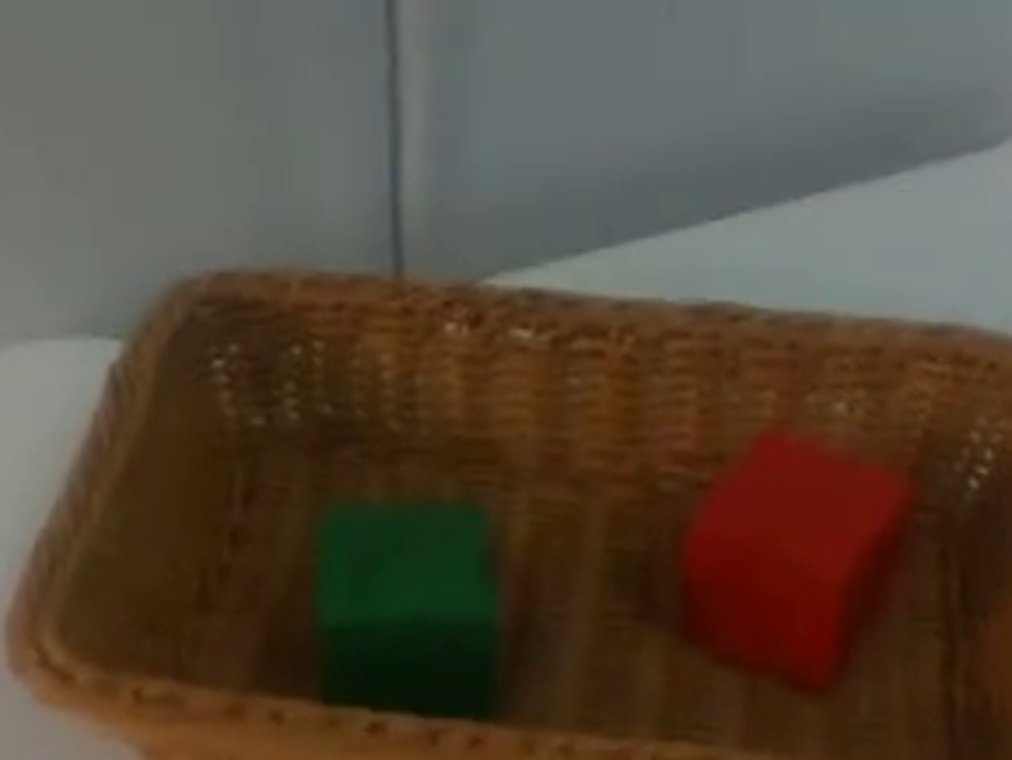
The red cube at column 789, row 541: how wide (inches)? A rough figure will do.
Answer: 2 inches
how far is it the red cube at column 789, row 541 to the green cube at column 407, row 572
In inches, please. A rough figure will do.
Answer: 4 inches
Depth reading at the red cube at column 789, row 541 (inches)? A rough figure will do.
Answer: 24 inches
